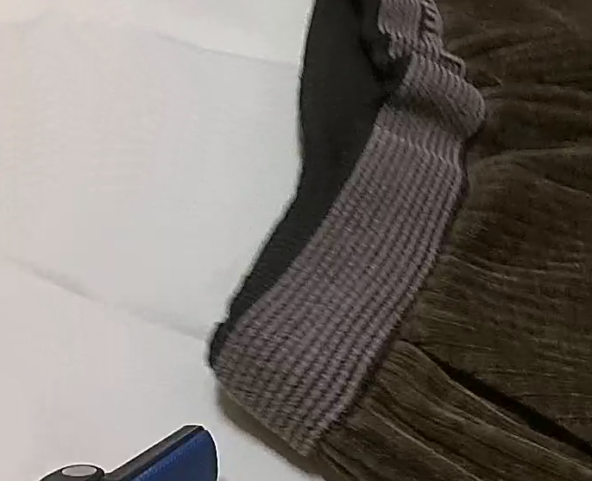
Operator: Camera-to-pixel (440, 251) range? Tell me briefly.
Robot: The depth is 0.206 meters.
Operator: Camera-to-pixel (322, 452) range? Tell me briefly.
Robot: The depth is 0.165 meters.
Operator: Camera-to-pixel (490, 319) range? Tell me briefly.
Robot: The depth is 0.190 meters.
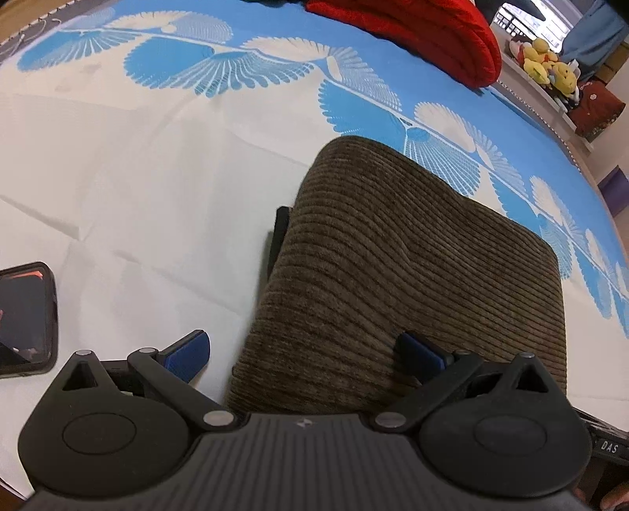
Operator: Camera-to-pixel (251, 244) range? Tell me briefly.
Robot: The depth is 0.207 meters.
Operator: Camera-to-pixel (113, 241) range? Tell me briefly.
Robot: The depth is 0.174 meters.
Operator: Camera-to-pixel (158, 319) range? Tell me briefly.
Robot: The depth is 0.163 meters.
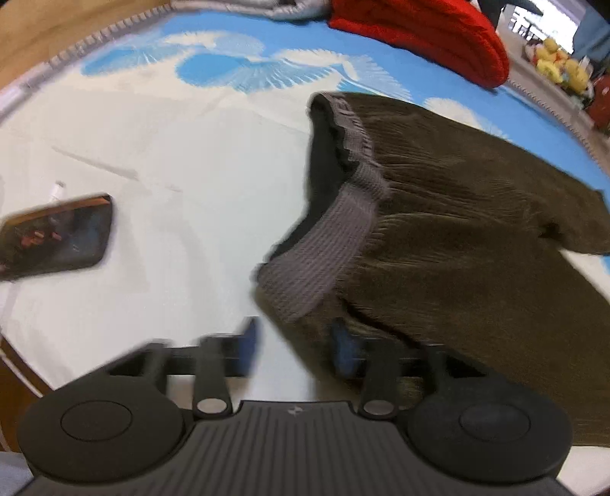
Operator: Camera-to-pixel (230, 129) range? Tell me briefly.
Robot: The depth is 0.296 meters.
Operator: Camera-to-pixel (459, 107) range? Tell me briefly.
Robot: The depth is 0.472 meters.
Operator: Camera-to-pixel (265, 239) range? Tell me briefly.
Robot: The depth is 0.227 meters.
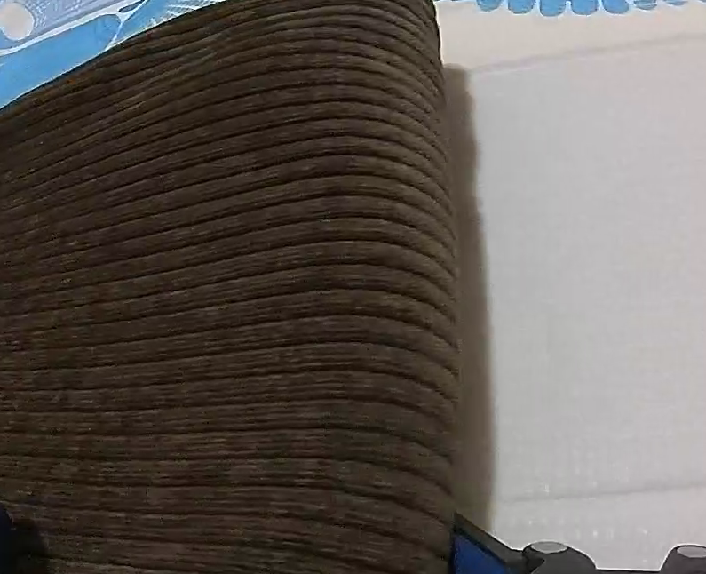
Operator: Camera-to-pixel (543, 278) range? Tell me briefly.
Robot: The depth is 0.187 meters.
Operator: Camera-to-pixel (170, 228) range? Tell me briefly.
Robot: The depth is 0.159 meters.
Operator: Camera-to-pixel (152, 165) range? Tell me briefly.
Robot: The depth is 0.173 meters.
